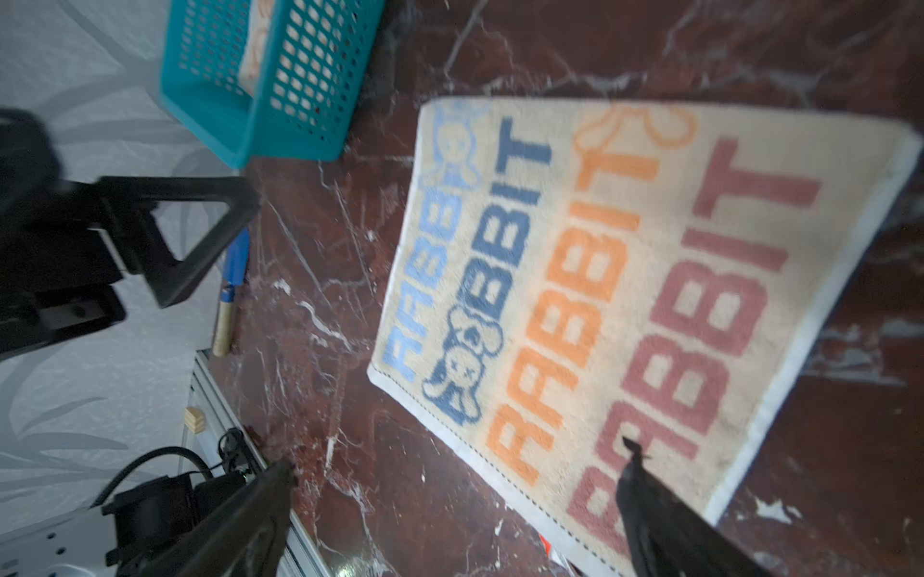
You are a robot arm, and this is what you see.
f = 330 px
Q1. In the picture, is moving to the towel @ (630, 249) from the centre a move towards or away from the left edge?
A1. away from

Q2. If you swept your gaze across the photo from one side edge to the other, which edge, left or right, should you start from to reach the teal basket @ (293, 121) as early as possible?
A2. left

